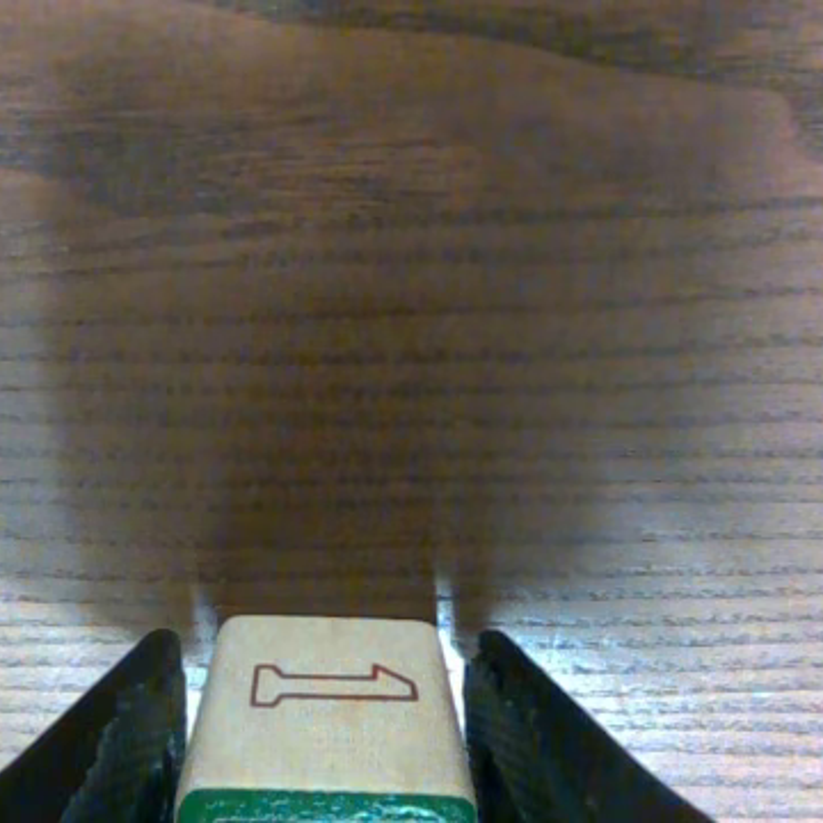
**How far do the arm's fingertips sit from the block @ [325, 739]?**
~19 mm.

